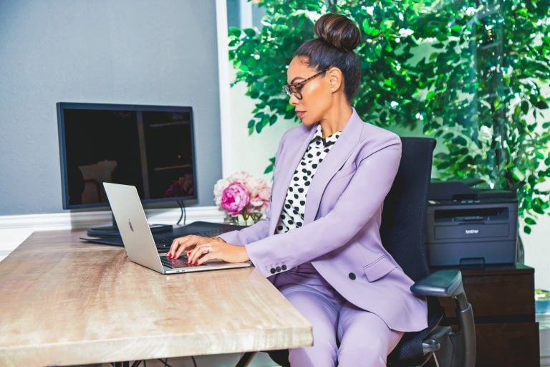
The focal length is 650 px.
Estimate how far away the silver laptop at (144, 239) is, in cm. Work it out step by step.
Edge pixels: (103, 182), (234, 268)
Physical span ~ 40.0 cm
Apparent span = sqrt((234 - 103)**2 + (268 - 182)**2) = 157 px
Distance from the camera = focal length * physical span / apparent span = 650 * 40.0 / 157 = 165.6 cm
